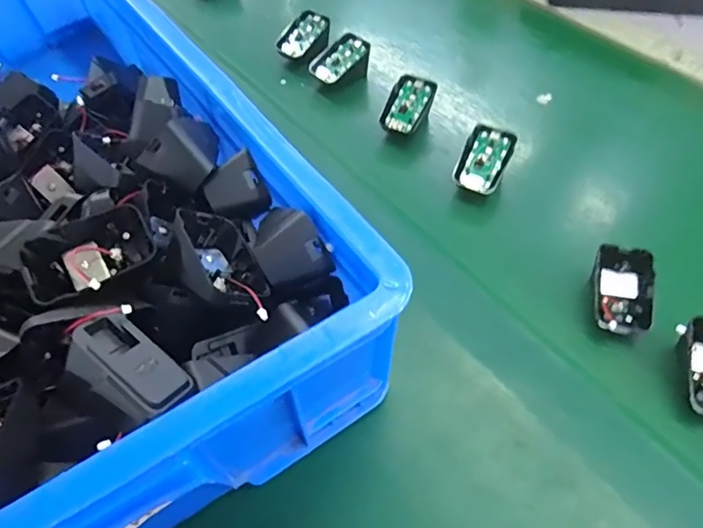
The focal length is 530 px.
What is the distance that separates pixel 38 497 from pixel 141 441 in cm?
4.4

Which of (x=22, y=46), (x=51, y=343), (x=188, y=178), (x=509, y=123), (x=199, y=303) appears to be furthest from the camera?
(x=22, y=46)

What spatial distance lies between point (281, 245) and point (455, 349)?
16.6cm

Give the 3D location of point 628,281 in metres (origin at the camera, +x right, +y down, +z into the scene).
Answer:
(0.224, 0.014, 0.431)

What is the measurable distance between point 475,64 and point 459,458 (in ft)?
2.24

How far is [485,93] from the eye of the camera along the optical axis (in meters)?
0.88

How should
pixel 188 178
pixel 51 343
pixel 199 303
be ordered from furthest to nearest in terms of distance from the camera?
1. pixel 188 178
2. pixel 199 303
3. pixel 51 343

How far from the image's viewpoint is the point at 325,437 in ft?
1.21

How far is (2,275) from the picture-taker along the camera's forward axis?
331mm

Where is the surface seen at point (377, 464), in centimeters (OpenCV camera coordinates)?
(1.8, 14.0, 37.1)

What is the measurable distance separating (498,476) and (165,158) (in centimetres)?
30.7

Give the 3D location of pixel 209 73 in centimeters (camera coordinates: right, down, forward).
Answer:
(-10.5, -14.1, 39.4)

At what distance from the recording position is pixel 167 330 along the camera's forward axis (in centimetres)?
31.6

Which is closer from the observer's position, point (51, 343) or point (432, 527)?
point (51, 343)

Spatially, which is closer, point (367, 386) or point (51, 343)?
point (51, 343)

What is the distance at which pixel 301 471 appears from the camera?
0.37m

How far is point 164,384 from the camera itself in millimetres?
269

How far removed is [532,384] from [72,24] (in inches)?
27.57

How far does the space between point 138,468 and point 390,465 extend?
0.621ft

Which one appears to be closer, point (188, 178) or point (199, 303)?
point (199, 303)

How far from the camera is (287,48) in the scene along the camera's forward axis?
2.152 ft

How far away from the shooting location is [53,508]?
8.68 inches

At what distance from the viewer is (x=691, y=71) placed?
0.62 meters
